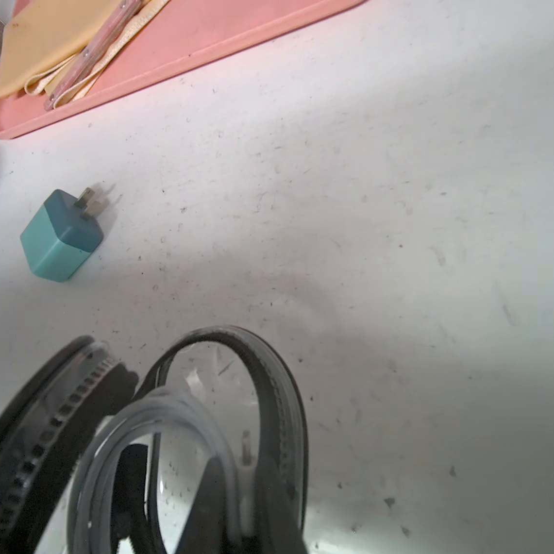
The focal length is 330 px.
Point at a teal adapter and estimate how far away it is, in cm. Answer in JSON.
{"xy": [62, 235], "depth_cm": 20.9}
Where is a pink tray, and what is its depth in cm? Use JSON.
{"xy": [198, 31], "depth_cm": 23.2}
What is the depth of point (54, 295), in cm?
24.0
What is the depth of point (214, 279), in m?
0.184
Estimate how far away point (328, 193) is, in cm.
16.6
